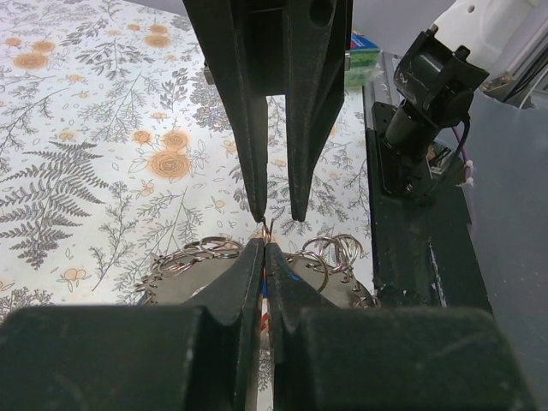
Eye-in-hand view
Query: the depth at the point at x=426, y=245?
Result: 37.3 centimetres
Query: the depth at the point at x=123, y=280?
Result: 28.5 centimetres
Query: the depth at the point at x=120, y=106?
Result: 42.3 centimetres
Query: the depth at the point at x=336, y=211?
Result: 37.8 centimetres
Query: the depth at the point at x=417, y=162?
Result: 45.0 centimetres
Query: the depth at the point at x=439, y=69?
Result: 35.4 centimetres
